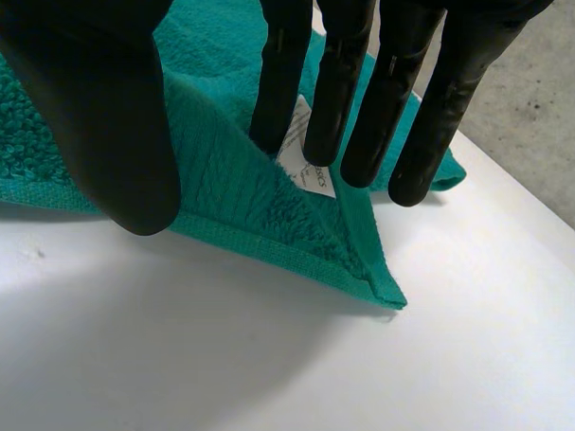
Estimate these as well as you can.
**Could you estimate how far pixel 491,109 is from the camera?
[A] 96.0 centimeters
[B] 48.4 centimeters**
[B] 48.4 centimeters

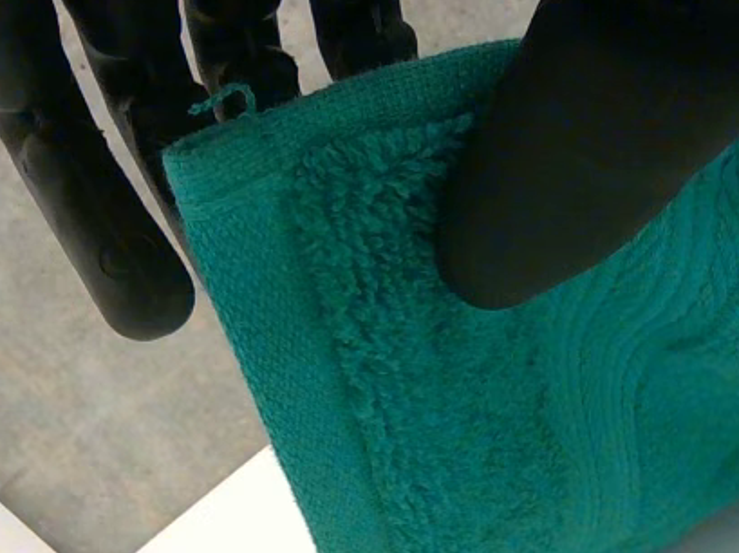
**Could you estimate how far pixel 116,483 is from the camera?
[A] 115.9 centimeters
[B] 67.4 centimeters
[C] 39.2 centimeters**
[B] 67.4 centimeters

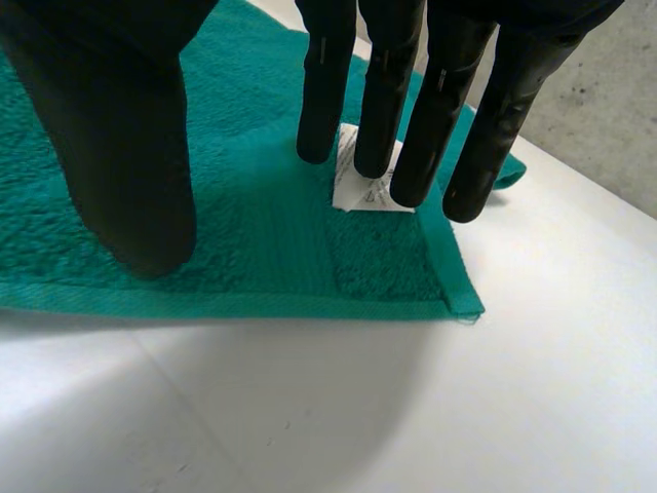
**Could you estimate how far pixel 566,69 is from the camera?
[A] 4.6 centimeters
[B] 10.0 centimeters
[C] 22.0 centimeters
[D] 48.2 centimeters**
[D] 48.2 centimeters

